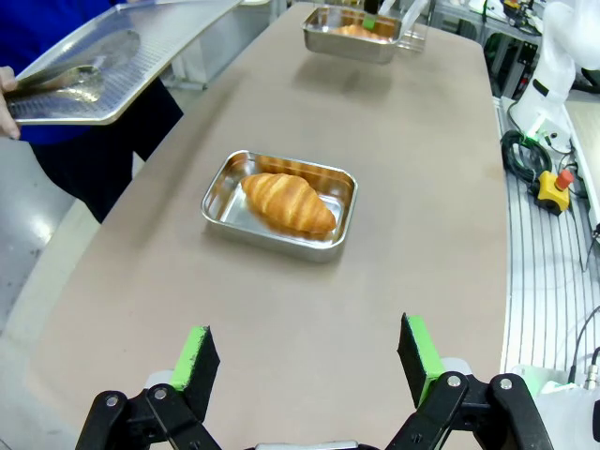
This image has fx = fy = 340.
Input: Okay, and how long is the croissant at (284, 197)? (Unit: metres) Reply in plain English.
Output: Estimated 0.136m.
Input: Determine whether the croissant at (284, 197) is narrower than 0.041m. Reply YES or NO.
Output: NO.
Input: What distance is the croissant at (284, 197) from the camera at? (Unit: metres) Reply in plain English.
Output: I'd say 0.436m.
